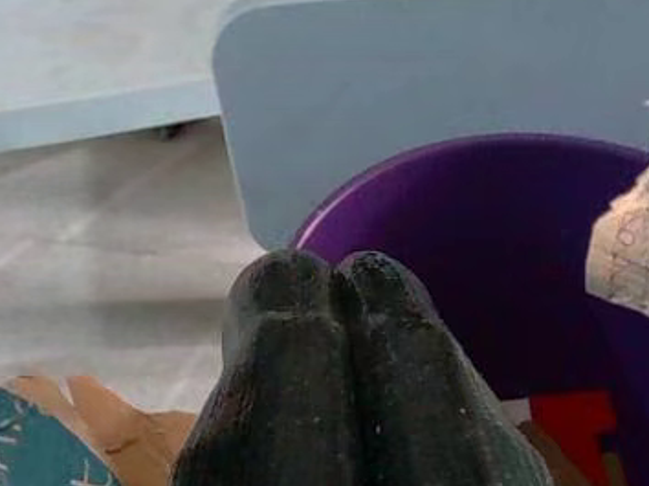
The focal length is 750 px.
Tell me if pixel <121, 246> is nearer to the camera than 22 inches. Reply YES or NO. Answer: NO
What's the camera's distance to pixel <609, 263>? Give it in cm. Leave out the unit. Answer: 30.1
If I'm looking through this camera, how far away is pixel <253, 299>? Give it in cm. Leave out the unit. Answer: 8.4
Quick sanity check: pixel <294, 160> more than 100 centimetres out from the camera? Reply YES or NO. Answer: NO
